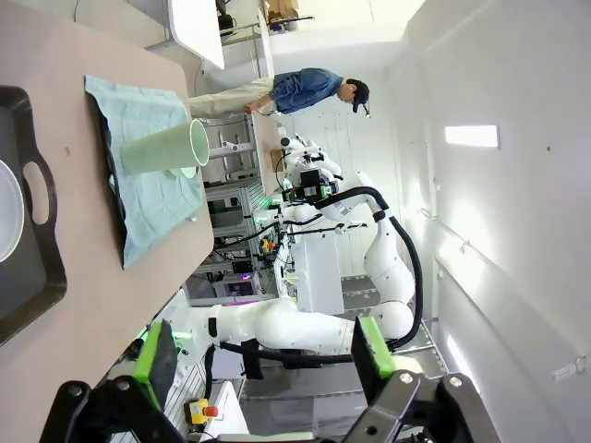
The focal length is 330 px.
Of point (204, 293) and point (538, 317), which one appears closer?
point (538, 317)

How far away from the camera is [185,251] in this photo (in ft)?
2.809

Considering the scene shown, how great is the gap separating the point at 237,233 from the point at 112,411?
7.888ft

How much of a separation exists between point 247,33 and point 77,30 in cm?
365.9

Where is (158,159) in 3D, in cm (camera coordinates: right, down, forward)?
(-23.9, -12.8, 57.7)

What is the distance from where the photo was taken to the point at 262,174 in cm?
222.5

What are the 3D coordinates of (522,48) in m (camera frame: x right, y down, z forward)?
(1.684, -1.298, 1.737)

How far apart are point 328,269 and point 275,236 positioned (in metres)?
0.509

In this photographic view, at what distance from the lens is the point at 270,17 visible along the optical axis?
3.622 m

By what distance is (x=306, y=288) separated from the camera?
2585 mm

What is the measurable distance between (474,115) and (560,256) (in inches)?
62.45

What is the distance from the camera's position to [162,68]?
2.571 feet

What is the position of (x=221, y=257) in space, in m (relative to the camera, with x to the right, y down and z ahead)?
(-0.527, 0.231, 2.582)

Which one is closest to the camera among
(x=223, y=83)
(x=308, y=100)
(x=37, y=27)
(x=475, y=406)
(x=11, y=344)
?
(x=475, y=406)

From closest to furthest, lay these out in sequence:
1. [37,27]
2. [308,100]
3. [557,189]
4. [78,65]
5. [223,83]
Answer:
[37,27] < [78,65] < [557,189] < [308,100] < [223,83]

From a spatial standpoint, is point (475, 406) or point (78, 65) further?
point (78, 65)

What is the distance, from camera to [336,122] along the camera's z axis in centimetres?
489.3

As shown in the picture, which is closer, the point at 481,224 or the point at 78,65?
the point at 78,65

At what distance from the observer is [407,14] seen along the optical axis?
11.809 feet

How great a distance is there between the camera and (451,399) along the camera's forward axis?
0.084 meters

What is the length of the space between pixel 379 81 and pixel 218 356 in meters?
4.307

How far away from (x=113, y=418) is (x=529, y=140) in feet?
8.869

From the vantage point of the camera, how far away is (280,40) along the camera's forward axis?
12.369ft
